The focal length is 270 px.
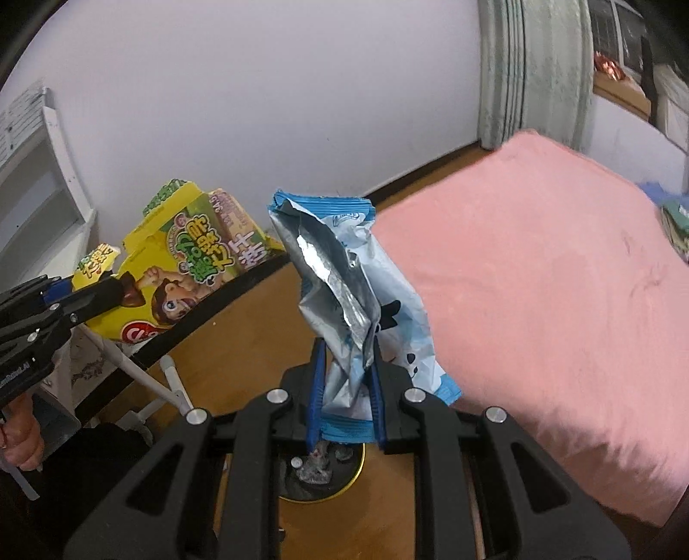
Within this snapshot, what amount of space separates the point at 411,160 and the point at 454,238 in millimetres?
1184

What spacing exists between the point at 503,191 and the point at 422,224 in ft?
1.207

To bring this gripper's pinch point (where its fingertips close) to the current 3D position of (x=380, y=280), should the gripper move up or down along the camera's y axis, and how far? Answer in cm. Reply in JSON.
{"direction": "up", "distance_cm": 3.7}

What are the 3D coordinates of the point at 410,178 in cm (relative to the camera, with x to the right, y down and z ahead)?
(40.9, -66.6, 157.2)

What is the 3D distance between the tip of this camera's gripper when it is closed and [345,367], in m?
0.031

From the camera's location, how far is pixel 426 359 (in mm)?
110

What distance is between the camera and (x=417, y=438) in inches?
2.52

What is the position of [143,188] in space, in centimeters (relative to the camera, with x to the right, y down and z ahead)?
(-61.3, -28.3, 58.7)

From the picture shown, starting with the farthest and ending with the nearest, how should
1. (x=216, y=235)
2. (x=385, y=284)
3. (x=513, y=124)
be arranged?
(x=513, y=124), (x=216, y=235), (x=385, y=284)

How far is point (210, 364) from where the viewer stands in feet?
2.720

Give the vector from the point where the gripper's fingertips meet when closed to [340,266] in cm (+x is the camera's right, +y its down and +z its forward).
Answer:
(-0.4, -4.4, -0.6)

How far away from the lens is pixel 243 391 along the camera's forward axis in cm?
75.3

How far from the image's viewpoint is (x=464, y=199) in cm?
64.5

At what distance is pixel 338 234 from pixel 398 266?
14.35 inches

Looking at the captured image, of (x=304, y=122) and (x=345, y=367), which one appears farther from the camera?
(x=304, y=122)

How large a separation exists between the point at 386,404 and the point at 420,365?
0.129 feet

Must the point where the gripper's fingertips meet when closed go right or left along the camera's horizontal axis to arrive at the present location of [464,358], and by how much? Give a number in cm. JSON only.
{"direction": "right", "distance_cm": 16.8}

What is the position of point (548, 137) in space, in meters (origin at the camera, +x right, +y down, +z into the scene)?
(1.752, -1.254, 1.518)

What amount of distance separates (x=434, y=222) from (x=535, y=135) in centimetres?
143.7

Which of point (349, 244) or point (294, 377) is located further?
point (349, 244)

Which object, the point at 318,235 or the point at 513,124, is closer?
the point at 318,235

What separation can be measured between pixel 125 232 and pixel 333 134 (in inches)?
35.20

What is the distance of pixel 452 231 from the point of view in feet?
1.801

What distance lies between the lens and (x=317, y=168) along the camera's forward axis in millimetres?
1053

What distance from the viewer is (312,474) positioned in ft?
1.796

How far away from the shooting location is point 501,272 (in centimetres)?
45.3

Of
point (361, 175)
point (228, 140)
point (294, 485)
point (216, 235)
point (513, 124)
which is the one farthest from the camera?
point (513, 124)
